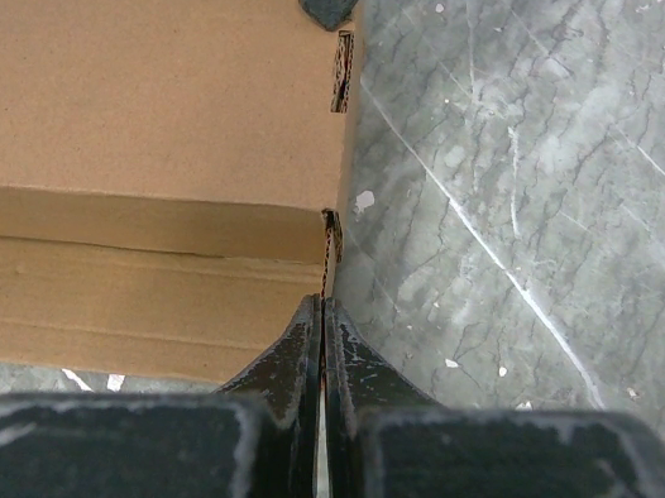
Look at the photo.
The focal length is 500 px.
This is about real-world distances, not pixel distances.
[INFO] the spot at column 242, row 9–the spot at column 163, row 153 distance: 2 in
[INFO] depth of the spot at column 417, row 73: 8 in
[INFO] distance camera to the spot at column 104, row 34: 6 in
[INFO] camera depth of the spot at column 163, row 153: 5 in
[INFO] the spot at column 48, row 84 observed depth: 6 in
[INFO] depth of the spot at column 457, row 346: 7 in
